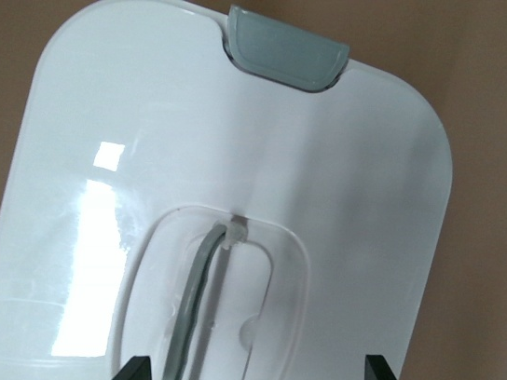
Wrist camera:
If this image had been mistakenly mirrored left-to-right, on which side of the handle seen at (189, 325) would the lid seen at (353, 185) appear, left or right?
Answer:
left
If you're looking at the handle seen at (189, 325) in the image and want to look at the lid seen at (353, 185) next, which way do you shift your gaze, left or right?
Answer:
right
